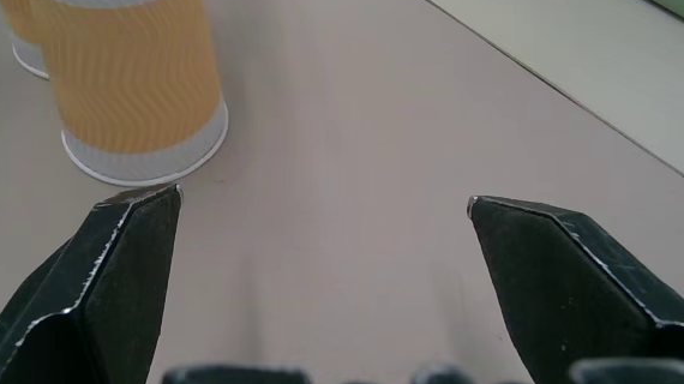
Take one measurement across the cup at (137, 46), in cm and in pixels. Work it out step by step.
Physical size ≈ 6.1 cm
Opposite edges: (48, 68), (209, 30)
Apparent size = sqrt((209 - 48)^2 + (68 - 30)^2) = 165 px
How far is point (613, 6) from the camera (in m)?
0.333
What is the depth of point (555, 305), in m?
0.073
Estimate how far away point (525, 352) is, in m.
0.081
